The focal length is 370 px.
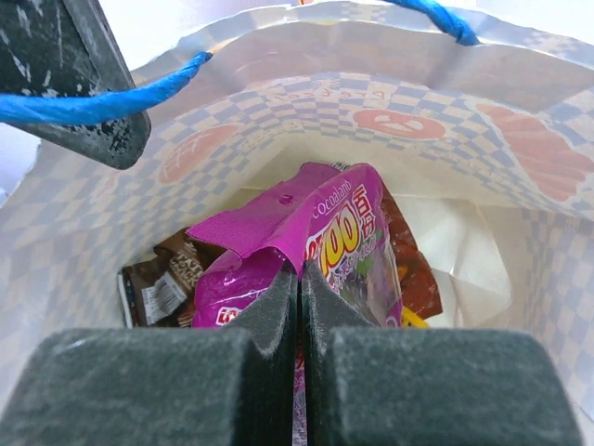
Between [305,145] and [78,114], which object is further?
[305,145]

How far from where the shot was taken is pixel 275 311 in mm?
91

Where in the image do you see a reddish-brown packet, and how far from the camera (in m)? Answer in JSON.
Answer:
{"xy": [412, 269], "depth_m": 0.345}

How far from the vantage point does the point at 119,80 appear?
0.079m

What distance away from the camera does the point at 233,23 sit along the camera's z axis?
0.122 m

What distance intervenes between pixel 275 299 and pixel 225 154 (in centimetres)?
16.3

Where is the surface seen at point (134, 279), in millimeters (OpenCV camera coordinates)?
(-122, 37, 262)

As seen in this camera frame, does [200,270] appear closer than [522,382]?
No

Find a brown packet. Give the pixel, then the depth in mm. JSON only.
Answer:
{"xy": [158, 279], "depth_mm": 276}

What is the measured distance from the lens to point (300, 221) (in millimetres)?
143

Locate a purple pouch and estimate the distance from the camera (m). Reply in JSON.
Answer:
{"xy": [353, 232], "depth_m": 0.185}

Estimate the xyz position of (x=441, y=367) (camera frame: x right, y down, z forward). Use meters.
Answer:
(0.012, 0.012, 0.032)

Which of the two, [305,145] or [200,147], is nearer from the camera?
[200,147]

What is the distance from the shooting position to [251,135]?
234 mm

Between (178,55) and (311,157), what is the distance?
0.634 feet

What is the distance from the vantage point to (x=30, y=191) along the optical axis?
129 millimetres

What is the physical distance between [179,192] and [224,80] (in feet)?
0.374

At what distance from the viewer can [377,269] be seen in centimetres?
20.4

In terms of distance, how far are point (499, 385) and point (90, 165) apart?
16.5 centimetres

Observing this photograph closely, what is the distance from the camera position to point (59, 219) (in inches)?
6.20
